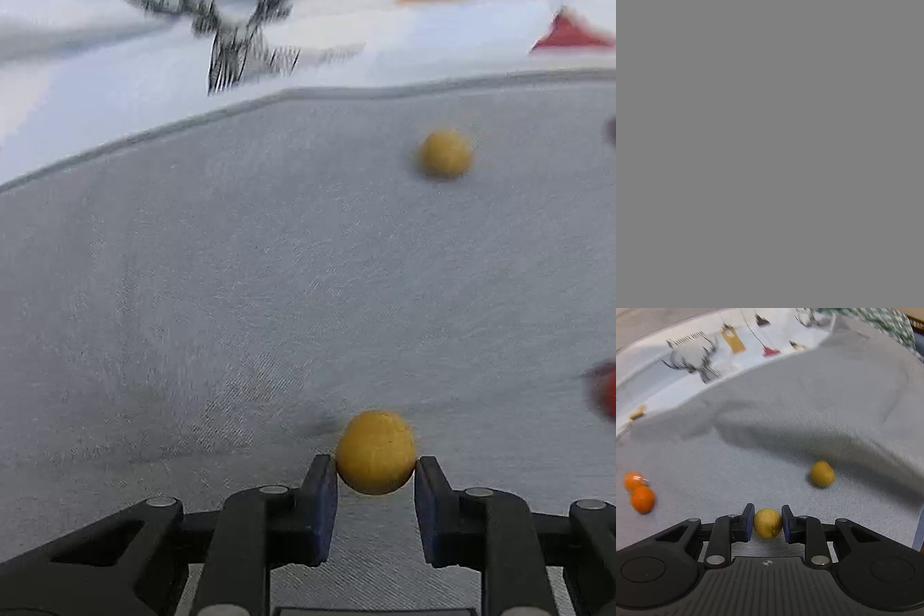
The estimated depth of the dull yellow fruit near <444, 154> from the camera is 26.2cm.
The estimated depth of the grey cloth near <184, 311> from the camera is 24.8cm.
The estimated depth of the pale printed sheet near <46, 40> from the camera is 34.4cm.
